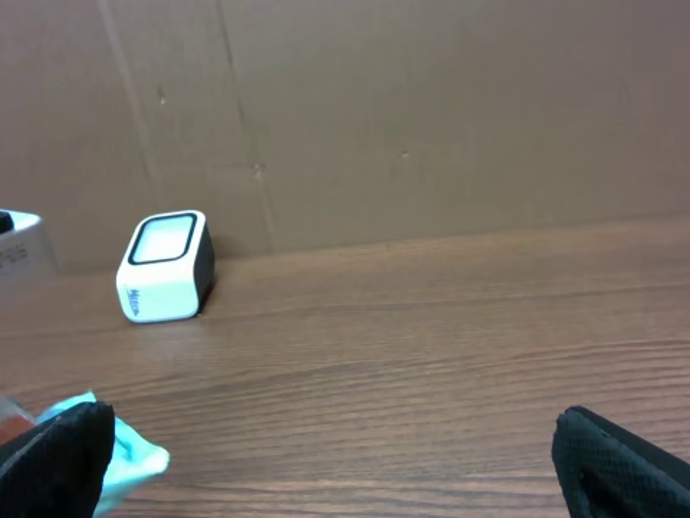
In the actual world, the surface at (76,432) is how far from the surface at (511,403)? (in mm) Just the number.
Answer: 319
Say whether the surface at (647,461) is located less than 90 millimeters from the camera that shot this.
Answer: yes
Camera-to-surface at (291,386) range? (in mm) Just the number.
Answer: 393
